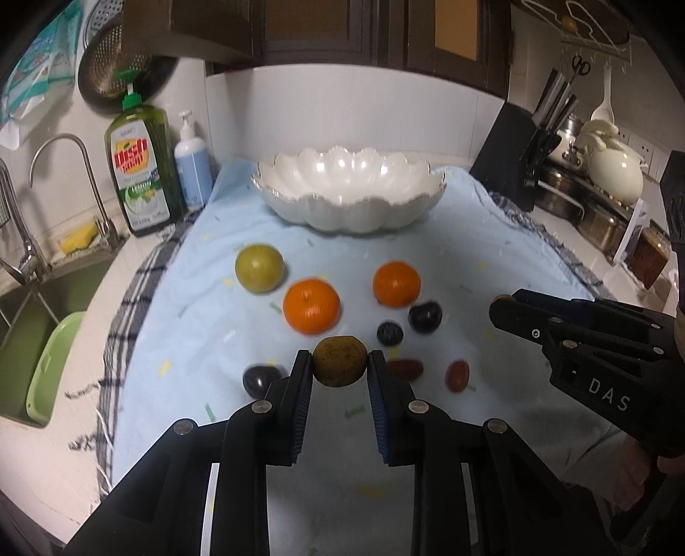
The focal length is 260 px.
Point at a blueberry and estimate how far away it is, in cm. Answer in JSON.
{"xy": [388, 332], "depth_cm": 20.4}
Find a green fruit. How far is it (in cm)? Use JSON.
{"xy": [260, 267], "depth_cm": 22.8}
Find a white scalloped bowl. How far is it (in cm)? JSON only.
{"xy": [338, 190], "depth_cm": 43.7}
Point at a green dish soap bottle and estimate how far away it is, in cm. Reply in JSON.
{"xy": [136, 140], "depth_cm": 25.4}
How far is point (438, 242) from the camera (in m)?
0.32
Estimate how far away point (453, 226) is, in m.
0.36
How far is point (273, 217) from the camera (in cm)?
36.7
